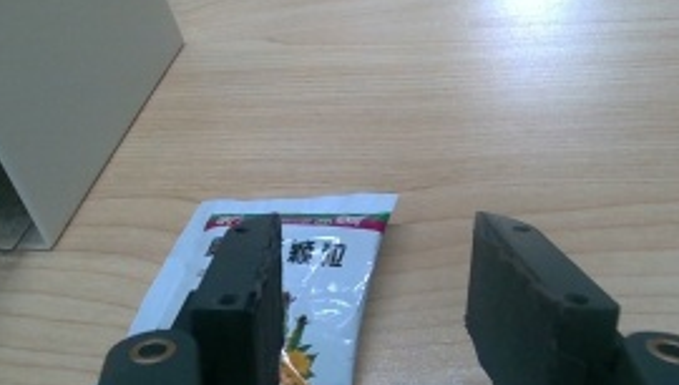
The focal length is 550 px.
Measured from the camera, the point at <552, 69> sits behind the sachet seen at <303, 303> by 2.4 in.
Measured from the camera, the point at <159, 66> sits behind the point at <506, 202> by 3.2 in.
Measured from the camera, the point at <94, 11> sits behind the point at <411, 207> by 1.4 in.
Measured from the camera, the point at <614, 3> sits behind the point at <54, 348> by 2.5 in.
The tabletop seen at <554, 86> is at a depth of 7.7 in.
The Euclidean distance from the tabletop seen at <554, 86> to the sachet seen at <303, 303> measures 4.7 in.
